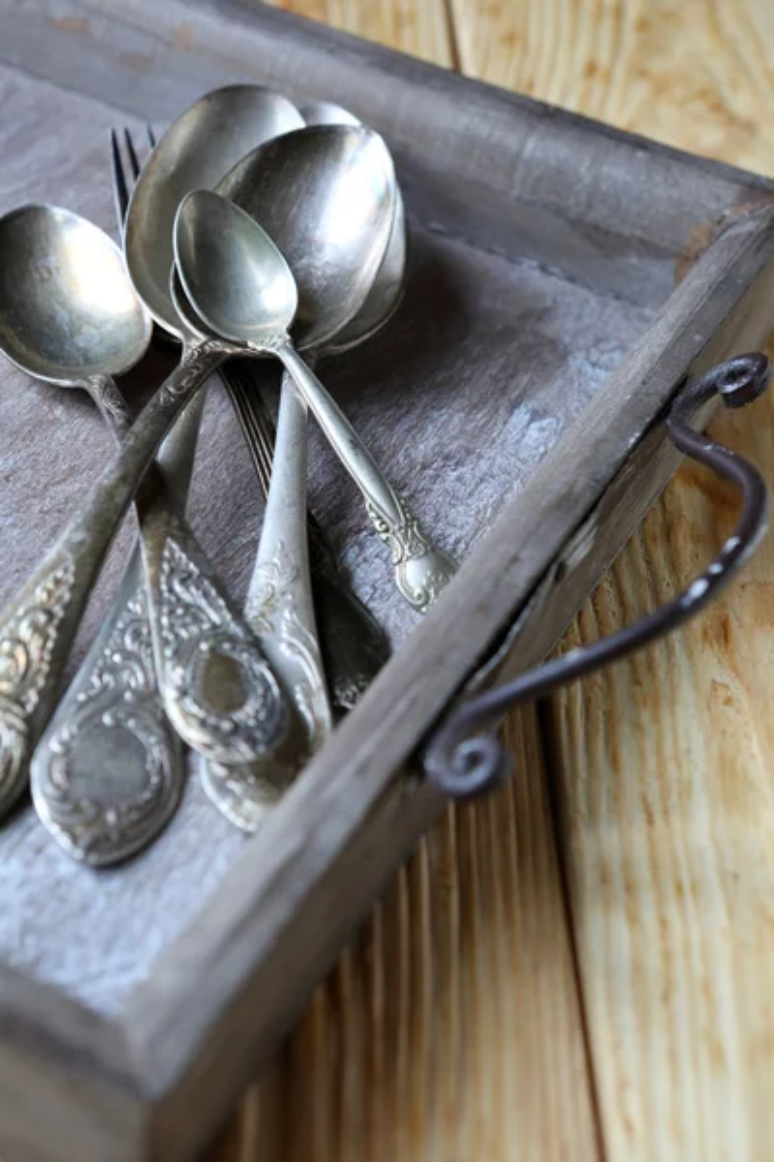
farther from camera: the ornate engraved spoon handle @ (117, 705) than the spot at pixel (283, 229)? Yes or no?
No
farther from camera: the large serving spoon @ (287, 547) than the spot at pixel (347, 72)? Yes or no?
No
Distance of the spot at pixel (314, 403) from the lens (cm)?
58 cm
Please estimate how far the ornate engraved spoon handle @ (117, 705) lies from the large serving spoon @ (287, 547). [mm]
65 mm
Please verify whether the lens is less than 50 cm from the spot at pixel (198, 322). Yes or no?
No
